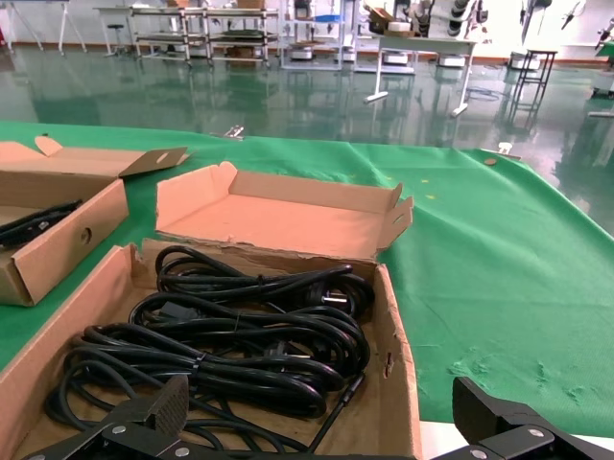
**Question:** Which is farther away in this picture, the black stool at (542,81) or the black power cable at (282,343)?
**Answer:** the black stool

